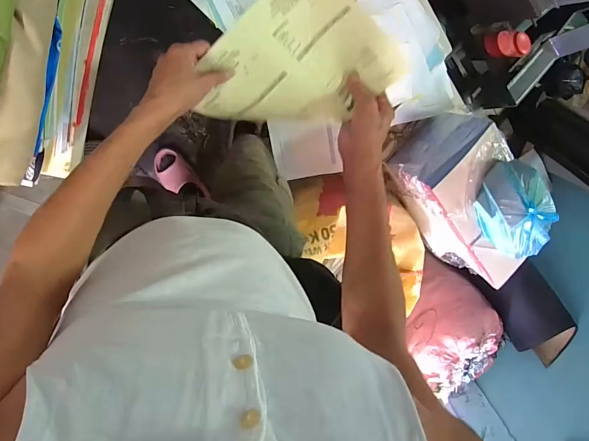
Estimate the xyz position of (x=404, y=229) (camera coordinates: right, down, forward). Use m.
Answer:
(0.283, 0.021, 0.938)

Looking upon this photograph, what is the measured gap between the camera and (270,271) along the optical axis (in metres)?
0.41

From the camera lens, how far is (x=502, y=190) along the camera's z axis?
64.5 cm

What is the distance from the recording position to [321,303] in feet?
1.62

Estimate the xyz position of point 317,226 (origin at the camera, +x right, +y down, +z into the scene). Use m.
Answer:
(0.050, 0.013, 0.829)

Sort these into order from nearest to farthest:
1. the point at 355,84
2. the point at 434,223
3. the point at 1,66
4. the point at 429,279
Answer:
the point at 1,66 → the point at 355,84 → the point at 434,223 → the point at 429,279

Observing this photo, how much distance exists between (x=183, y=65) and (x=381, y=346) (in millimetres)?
404

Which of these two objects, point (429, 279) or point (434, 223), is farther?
point (429, 279)

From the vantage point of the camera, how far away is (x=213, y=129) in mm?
1307

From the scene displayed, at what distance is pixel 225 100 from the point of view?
487mm

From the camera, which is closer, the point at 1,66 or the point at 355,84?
the point at 1,66

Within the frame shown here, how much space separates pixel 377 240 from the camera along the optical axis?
48.9 cm

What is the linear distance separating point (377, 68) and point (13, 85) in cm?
44.7

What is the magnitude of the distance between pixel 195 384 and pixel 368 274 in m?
0.33

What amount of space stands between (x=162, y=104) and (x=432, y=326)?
963 millimetres

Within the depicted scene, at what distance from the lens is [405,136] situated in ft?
3.02

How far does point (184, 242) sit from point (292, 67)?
0.922 feet

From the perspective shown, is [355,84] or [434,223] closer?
[355,84]

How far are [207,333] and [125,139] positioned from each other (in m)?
0.23

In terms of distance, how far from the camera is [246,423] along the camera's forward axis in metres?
0.18

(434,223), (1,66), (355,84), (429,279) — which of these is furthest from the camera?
(429,279)

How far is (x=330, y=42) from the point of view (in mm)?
485

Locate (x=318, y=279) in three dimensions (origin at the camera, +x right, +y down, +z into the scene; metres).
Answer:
(0.033, 0.077, 0.494)
